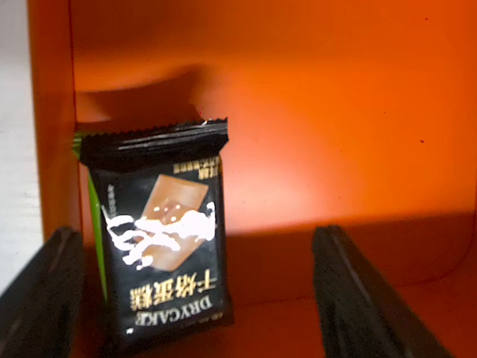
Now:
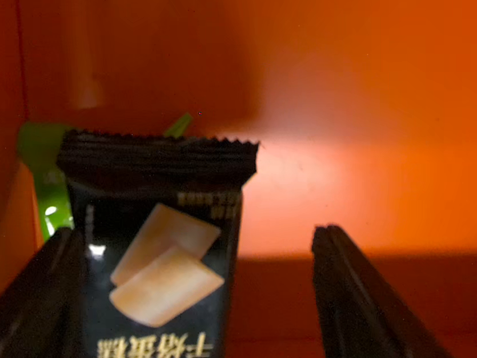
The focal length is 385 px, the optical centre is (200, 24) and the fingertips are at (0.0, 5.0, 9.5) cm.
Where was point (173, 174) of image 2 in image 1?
[168, 150]
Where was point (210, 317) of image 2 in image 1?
[211, 255]
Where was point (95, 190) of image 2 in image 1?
[113, 173]
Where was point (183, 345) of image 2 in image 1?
[194, 282]
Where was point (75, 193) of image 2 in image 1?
[99, 177]
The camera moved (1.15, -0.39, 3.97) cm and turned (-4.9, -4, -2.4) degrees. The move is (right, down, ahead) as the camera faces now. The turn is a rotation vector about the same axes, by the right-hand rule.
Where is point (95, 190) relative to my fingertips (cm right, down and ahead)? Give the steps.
Same point in image 1: (113, 173)
Lens distortion: small
Corrected for the turn = (113, 173) rotated by (4.9, 4, 2.4) degrees = (138, 132)
Parallax in y = 132 - 190 = -58 px
Pixels from centre = 132 - 24 = 108 px
Depth = (focal length * move down - pixels from centre * move ahead) / parallax = (385 * (-0.39) - 108 * 3.97) / (-58) = (-150.15 - 428.76) / (-58) = -578.91 / (-58) = 10.0 cm
Right of the camera ≈ -2.7 cm
Down from the camera ≈ 4.0 cm
Offset = (right, down, depth) - fingertips = (-2.7, 4.0, 10.0) - (0.0, 5.0, 9.5) = (-2.7, -1.0, 0.5) cm
Between the fingers? maybe
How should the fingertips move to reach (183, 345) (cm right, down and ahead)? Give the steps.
Same point in image 1: (194, 282)
Lens distortion: small
Corrected for the turn = (194, 282) rotated by (4.9, 4, 2.4) degrees = (211, 237)
Parallax in y = 237 - 345 = -108 px
Pixels from centre = 237 - 24 = 213 px
Depth = (focal length * move down - pixels from centre * move ahead) / parallax = (385 * (-0.39) - 213 * 3.97) / (-108) = (-150.15 - 845.61) / (-108) = -995.76 / (-108) = 9.2 cm
Right of the camera ≈ -0.4 cm
Down from the camera ≈ 7.2 cm
Offset = (right, down, depth) - fingertips = (-0.4, 7.2, 9.2) - (0.0, 5.0, 9.5) = (-0.4, 2.2, -0.3) cm
Between the fingers? maybe
